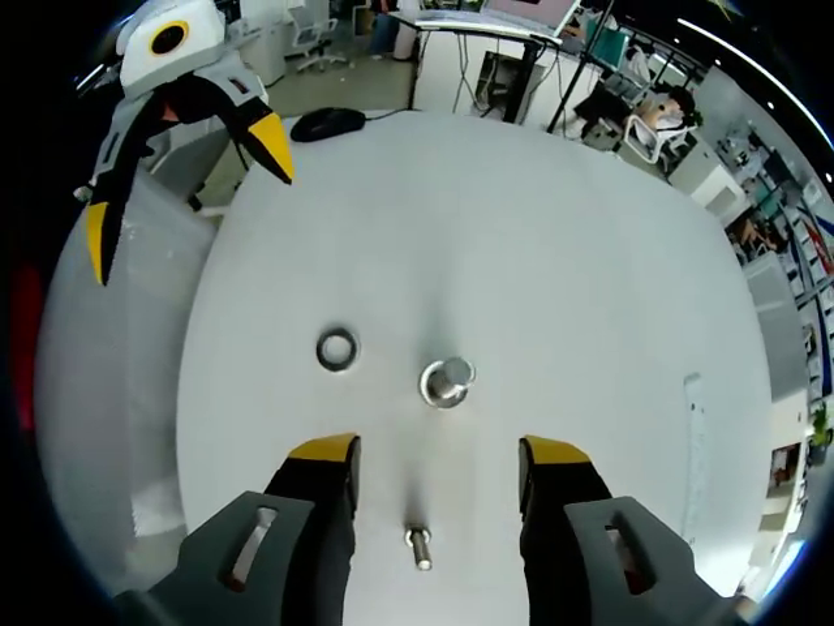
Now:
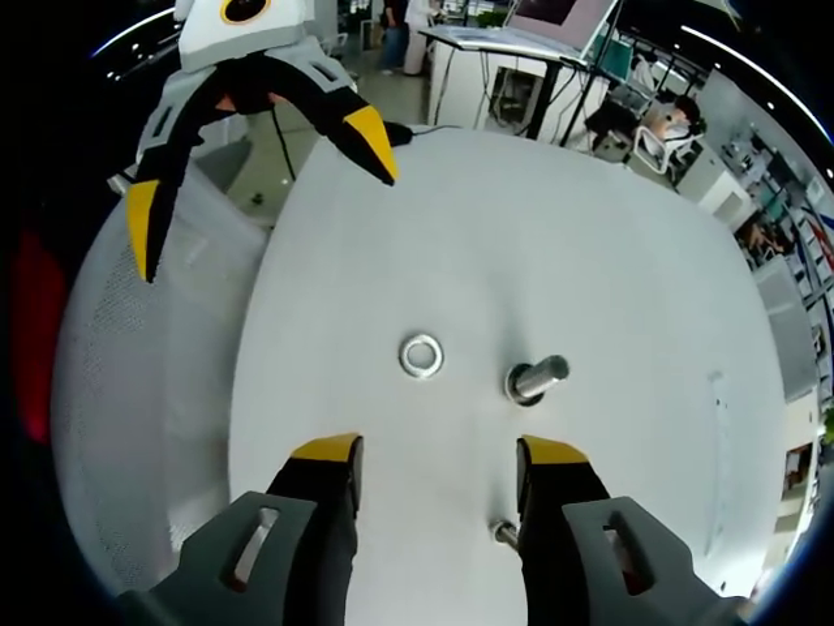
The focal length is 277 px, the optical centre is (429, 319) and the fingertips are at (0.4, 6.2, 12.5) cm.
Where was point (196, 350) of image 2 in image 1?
[151, 344]
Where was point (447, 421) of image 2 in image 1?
[362, 419]
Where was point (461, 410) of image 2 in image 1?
[379, 408]
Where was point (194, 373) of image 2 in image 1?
[149, 367]
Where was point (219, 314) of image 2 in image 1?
[173, 307]
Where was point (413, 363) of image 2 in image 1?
[330, 358]
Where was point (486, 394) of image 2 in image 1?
[404, 393]
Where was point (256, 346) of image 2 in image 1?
[199, 340]
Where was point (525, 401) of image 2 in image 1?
[443, 401]
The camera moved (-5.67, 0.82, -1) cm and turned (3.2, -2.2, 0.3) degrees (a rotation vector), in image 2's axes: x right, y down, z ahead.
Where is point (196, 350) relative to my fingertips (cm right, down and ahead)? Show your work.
In image 1: (151, 344)
Lens distortion: too large to triangulate
Estimated depth ≈ 18.9 cm
Right of the camera ≈ -21.8 cm
Down from the camera ≈ 2.9 cm
From the fingertips = (right, down, depth) - fingertips = (-21.8, 2.9, 18.9) - (0.4, 6.2, 12.5) = (-22.2, -3.3, 6.4) cm
Is that point where the fingertips would close? no
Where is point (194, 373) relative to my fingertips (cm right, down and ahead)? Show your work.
In image 1: (149, 367)
Lens distortion: too large to triangulate
Estimated depth ≈ 18.2 cm
Right of the camera ≈ -21.5 cm
Down from the camera ≈ 5.0 cm
From the fingertips = (right, down, depth) - fingertips = (-21.5, 5.0, 18.2) - (0.4, 6.2, 12.5) = (-21.9, -1.2, 5.7) cm
Is that point where the fingertips would close? no
